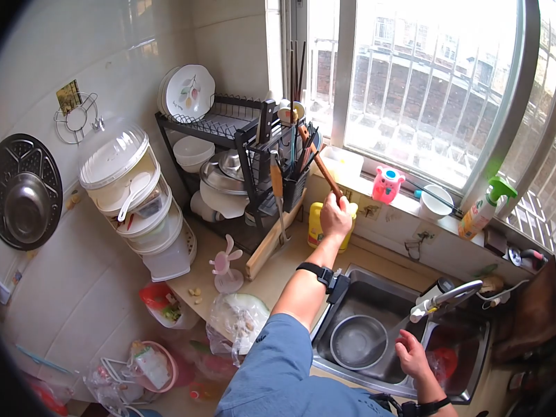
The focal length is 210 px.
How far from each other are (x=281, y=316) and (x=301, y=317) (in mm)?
44

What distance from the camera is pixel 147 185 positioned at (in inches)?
19.41

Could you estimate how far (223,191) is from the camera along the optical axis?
598mm

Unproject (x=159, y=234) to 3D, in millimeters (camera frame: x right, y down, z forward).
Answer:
(-376, 87, 600)

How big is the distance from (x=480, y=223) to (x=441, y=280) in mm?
203

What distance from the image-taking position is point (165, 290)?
824 mm

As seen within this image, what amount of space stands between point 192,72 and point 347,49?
1.564 feet

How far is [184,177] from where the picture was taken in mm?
820

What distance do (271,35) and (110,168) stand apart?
0.552m

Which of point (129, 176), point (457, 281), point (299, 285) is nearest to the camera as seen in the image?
point (299, 285)

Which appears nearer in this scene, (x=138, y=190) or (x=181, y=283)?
(x=138, y=190)

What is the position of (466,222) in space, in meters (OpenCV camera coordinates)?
(0.546, 0.053, 0.442)

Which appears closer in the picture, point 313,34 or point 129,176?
point 129,176

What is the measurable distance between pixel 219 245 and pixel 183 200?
0.255m

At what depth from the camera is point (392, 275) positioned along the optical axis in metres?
0.678

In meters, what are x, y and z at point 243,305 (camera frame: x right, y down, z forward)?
(-0.116, 0.313, 0.635)

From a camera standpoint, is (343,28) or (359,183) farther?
(359,183)

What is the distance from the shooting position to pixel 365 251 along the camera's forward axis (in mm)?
741

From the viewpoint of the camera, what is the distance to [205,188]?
63.7cm

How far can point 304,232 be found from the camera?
0.831 m

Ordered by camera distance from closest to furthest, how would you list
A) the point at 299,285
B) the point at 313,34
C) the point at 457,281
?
1. the point at 299,285
2. the point at 457,281
3. the point at 313,34

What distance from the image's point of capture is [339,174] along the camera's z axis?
65.8 cm

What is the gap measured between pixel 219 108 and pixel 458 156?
1.144 metres
